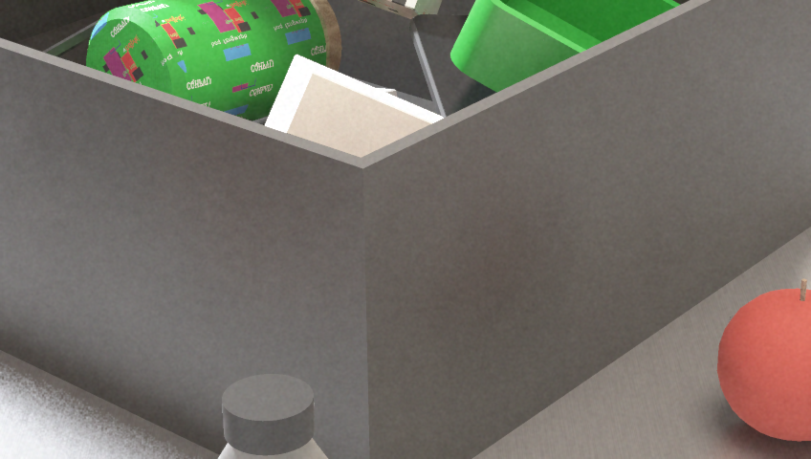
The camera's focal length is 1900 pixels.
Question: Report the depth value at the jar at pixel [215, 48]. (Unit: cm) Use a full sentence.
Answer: The jar at pixel [215, 48] has a depth from the camera of 111.0cm.

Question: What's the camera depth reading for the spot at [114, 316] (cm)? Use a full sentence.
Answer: The estimated depth of the spot at [114, 316] from the camera is 89.4cm.

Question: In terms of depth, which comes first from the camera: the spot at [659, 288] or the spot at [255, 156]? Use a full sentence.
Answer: Checking the spot at [659, 288] against the spot at [255, 156], the one with less depth is the spot at [255, 156].

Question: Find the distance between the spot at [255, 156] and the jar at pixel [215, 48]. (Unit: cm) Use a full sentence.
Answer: The estimated distance from the jar at pixel [215, 48] to the spot at [255, 156] is 33.4cm.

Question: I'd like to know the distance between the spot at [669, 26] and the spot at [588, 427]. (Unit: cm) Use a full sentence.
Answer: In the real scene, the spot at [669, 26] and the spot at [588, 427] are separated by 19.4cm, point to point.

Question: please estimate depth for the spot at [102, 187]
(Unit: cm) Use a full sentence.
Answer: The depth of the spot at [102, 187] is 86.5cm.

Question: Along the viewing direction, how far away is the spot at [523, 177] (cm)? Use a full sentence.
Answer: Measured from the camera, the spot at [523, 177] is 84.1cm away.

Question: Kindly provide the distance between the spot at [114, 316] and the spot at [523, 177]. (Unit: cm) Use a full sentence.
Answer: Measured point to point, the spot at [114, 316] and the spot at [523, 177] are 20.6cm apart.

